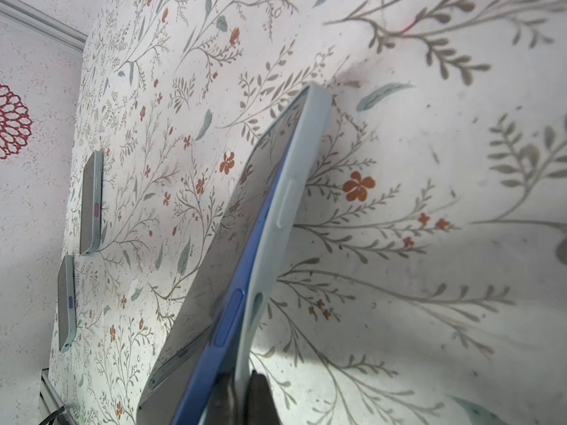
**Question:** What's the z-distance of point (487, 332) from the camera?
**Answer:** 104 mm

**Question:** Is the camera more than 70 mm away from point (298, 53)? Answer yes or no.
**Answer:** Yes

**Question:** How far from the camera would you say point (338, 232) is?
**Answer:** 145 mm

**Question:** Report the point-to-point distance between point (487, 332) and point (107, 56).
**Answer:** 616 mm

**Question:** Along the viewing direction, how far away is point (107, 56)?
**Answer:** 489 mm

